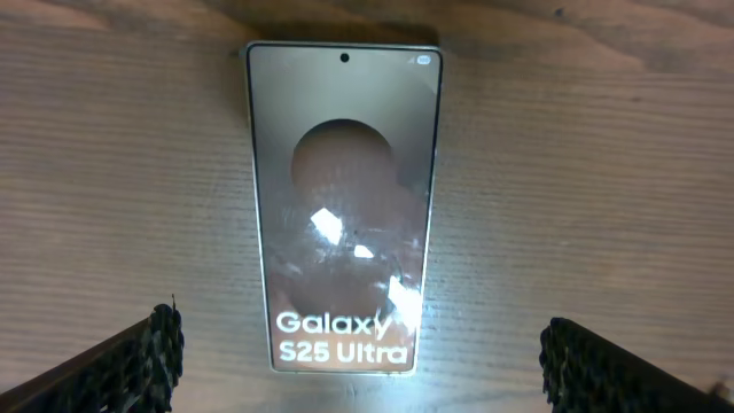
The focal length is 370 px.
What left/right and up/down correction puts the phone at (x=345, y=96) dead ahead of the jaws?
left 0.9 cm / up 4.6 cm
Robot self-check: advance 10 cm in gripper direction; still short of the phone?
no
